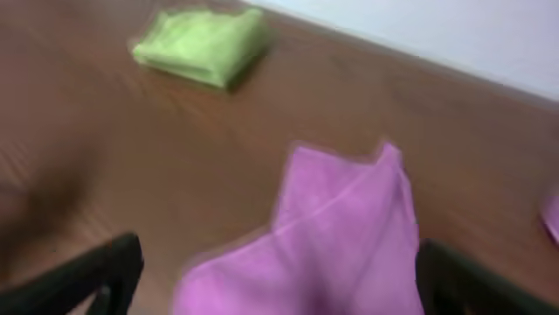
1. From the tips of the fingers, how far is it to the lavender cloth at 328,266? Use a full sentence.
Measured at the fingertips, my distance to the lavender cloth at 328,266 is 184 mm.
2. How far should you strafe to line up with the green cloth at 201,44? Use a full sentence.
The side-to-side move that centers the gripper on the green cloth at 201,44 is 116 mm left.
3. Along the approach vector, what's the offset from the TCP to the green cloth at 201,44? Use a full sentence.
Only counting the approach direction, the green cloth at 201,44 is forward of the fingertip plane by 383 mm.
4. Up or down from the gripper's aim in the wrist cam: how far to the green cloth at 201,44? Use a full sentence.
Seen from the wrist camera, the green cloth at 201,44 sits off the gripper axis vertically, at 48 mm up.
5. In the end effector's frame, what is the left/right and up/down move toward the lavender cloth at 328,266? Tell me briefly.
Move 47 mm right and 128 mm down.
